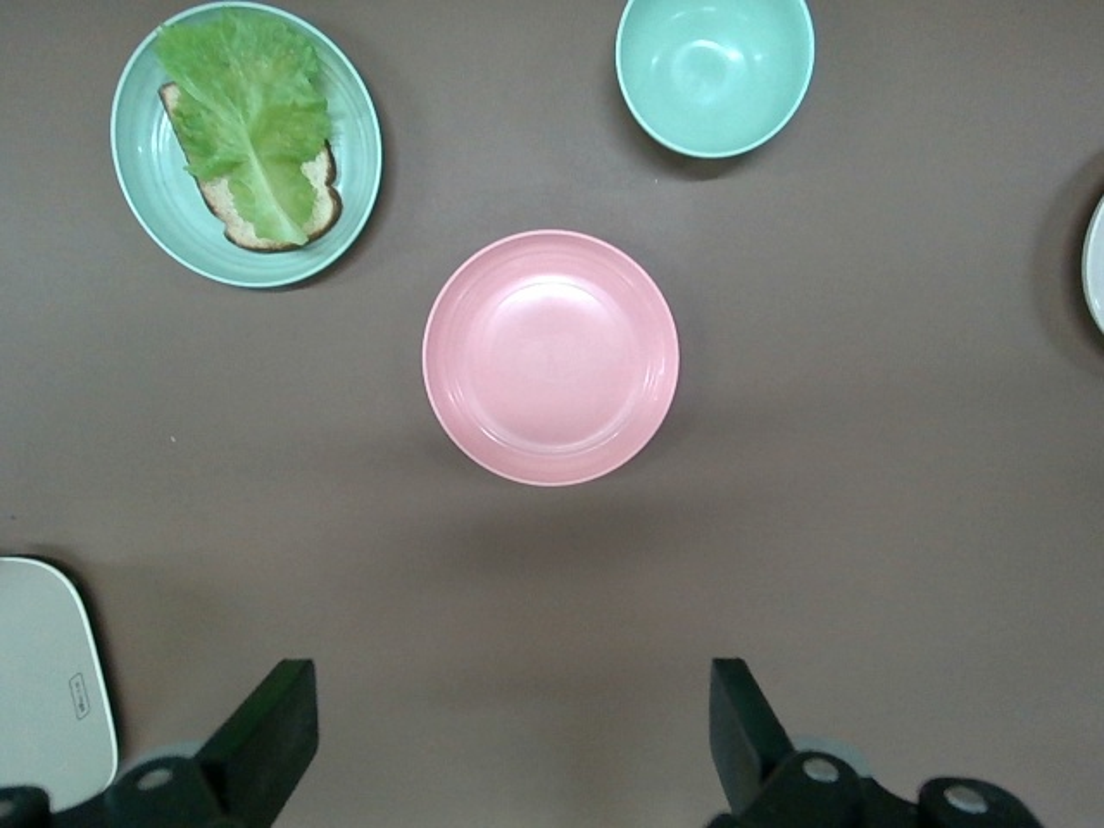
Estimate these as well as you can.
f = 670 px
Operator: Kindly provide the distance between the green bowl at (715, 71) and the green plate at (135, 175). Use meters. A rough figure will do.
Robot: 0.44
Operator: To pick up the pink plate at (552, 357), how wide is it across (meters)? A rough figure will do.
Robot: 0.20
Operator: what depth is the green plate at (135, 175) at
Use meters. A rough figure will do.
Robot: 0.50
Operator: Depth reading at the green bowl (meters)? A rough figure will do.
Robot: 0.49
